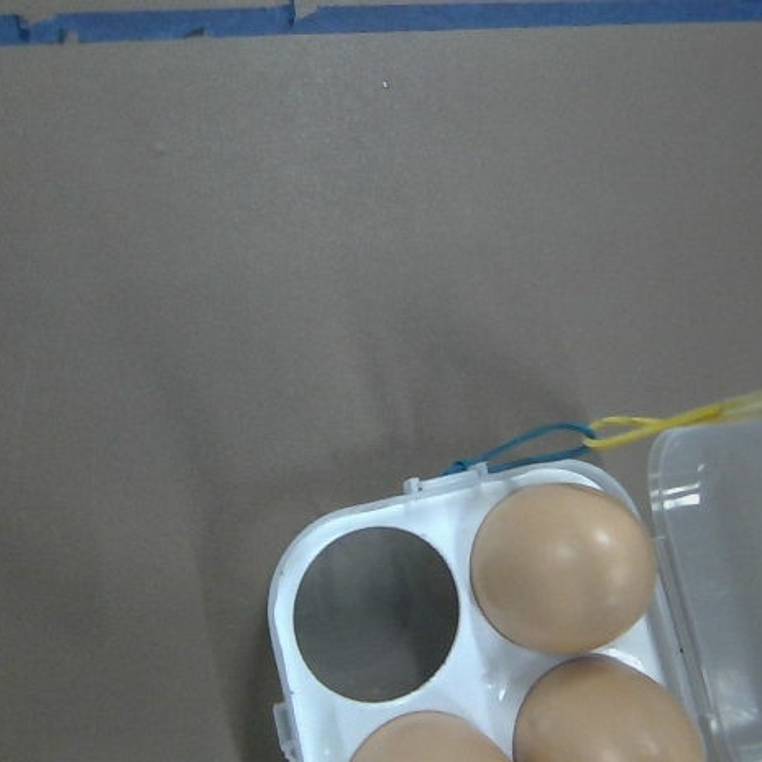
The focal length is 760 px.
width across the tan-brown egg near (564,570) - 1.8 inches.
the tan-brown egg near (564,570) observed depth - 7.3 inches.
